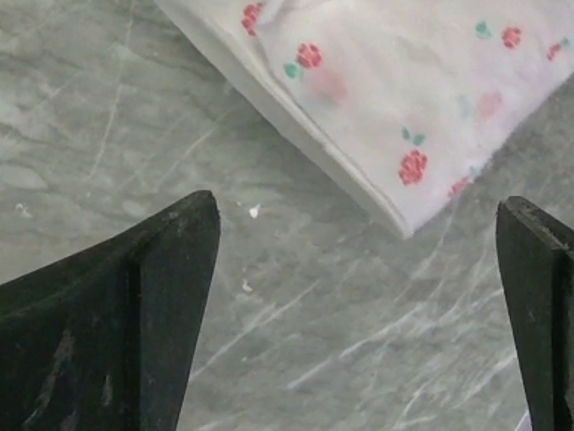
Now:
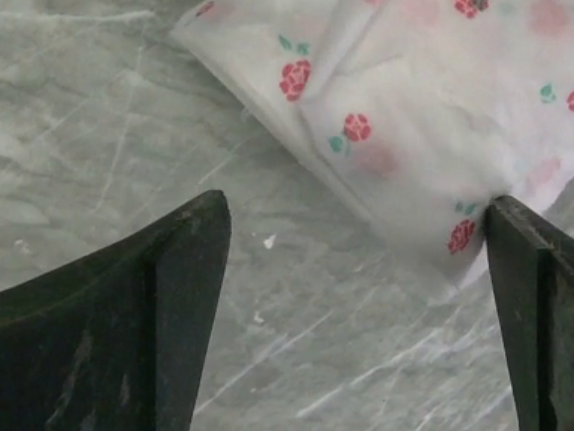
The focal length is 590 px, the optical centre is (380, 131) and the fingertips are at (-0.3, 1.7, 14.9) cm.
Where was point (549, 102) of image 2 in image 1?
[485, 38]
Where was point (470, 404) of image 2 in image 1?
[458, 382]
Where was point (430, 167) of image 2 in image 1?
[377, 93]
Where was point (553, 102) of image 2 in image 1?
[489, 38]
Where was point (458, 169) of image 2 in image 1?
[403, 97]
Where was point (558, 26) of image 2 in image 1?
out of view
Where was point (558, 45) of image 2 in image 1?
out of view
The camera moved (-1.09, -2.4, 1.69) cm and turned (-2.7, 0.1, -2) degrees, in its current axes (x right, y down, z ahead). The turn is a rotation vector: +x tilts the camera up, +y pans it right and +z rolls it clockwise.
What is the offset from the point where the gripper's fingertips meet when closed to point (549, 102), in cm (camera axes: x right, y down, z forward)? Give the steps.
In image 1: (485, 38)
Lens distortion: small
Corrected for the turn = (485, 38) rotated by (2.7, -0.1, 2) degrees = (489, 13)
Shift in y = 13 - 102 = -89 px
Pixels from centre = 13 - 131 = -118 px
Depth = (focal length * move down - pixels from centre * move ahead) / shift = (590 * (-2.4) - (-118) * 1.69) / (-89) = (-1416 - (-199.42)) / (-89) = -1216.58 / (-89) = 13.7 cm
Right of the camera = (x - centre x) * depth / focal length = (549 - 380) * 13.7 / 590 = 3.9 cm
Down from the camera = (y - centre y) * depth / focal length = (102 - 131) * 13.7 / 590 = -0.7 cm
From the fingertips = (right, down, depth) - fingertips = (3.9, -0.7, 13.7) - (-0.3, 1.7, 14.9) = (4.2, -2.4, -1.2) cm
Between the fingers? no
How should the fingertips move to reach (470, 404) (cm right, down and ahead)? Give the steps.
In image 1: (458, 382)
Lens distortion: small
Corrected for the turn = (458, 382) rotated by (2.7, -0.1, 2) degrees = (447, 352)
Shift in y = 352 - 404 = -52 px
Pixels from centre = 352 - 131 = 221 px
Depth = (focal length * move down - pixels from centre * move ahead) / shift = (590 * (-2.4) - 221 * 1.69) / (-52) = (-1416 - 373.49) / (-52) = -1789.49 / (-52) = 34.4 cm
Right of the camera = (x - centre x) * depth / focal length = (470 - 380) * 34.4 / 590 = 5.2 cm
Down from the camera = (y - centre y) * depth / focal length = (404 - 131) * 34.4 / 590 = 15.9 cm
From the fingertips = (right, down, depth) - fingertips = (5.2, 15.9, 34.4) - (-0.3, 1.7, 14.9) = (5.5, 14.2, 19.5) cm
Between the fingers? no
